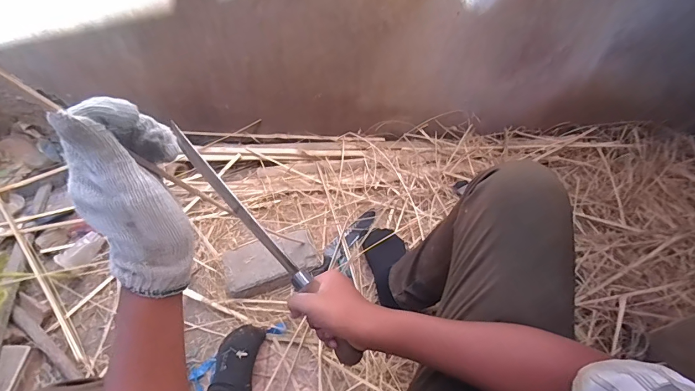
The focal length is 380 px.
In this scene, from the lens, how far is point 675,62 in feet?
3.264

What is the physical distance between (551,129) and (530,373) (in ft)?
2.924

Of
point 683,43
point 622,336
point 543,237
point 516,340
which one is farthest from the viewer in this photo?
point 683,43

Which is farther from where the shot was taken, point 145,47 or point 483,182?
point 145,47

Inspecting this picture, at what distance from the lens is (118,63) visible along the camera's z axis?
0.886 meters

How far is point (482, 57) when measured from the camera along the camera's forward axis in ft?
2.944

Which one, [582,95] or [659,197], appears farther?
[582,95]

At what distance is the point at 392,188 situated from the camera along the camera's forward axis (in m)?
1.005

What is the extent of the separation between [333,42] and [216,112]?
0.375m

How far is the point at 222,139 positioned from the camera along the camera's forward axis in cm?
108.3

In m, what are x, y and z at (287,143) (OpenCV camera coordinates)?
(-0.171, -0.149, 1.066)

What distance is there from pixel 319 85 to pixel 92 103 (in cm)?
72.5

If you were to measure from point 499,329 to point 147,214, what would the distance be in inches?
13.69

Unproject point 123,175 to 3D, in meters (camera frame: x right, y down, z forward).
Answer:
(-0.162, -0.014, 0.272)

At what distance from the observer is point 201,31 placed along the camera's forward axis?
2.740ft

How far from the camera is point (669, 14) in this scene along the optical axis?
83.5 cm

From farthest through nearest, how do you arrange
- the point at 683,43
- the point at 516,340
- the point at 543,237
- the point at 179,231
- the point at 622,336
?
the point at 683,43 > the point at 622,336 > the point at 543,237 > the point at 516,340 > the point at 179,231

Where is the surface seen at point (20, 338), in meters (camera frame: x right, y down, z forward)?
(-0.679, 0.297, 0.780)

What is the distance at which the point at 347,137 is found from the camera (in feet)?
3.477

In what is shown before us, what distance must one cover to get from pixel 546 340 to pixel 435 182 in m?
0.615

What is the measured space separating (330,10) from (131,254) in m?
0.687

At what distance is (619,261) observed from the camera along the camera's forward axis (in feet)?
2.779

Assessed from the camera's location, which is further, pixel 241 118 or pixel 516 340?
pixel 241 118
